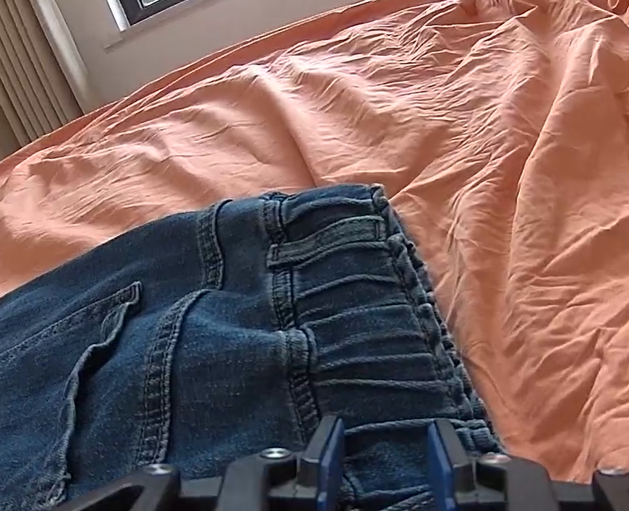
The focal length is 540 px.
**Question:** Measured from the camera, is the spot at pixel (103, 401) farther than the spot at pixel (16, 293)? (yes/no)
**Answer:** No.

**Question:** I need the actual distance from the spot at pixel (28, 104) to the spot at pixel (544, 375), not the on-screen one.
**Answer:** It's about 1.731 m.

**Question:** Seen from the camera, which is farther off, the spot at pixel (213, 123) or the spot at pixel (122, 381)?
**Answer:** I'd go with the spot at pixel (213, 123).

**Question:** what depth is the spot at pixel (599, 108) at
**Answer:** Depth: 0.311 m.

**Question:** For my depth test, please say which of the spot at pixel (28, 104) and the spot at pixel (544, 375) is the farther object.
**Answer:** I think the spot at pixel (28, 104).

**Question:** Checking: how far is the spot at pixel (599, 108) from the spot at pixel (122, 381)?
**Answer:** Roughly 0.319 m.

